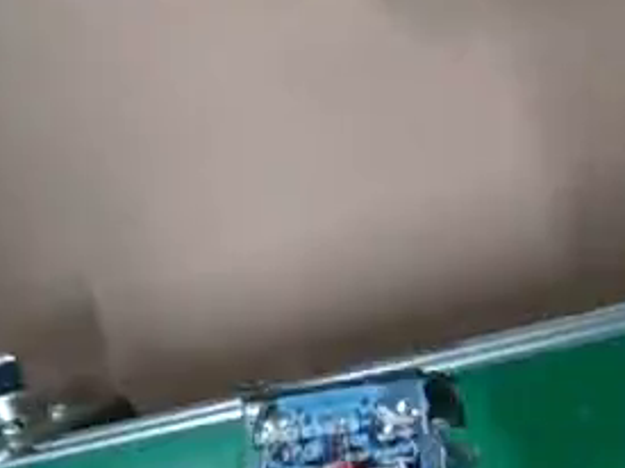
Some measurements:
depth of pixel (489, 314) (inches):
11
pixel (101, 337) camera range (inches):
13
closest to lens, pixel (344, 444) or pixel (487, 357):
pixel (344, 444)
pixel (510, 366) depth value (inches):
9
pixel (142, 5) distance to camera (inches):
12
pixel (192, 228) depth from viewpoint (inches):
12
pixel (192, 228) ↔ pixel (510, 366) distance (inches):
5
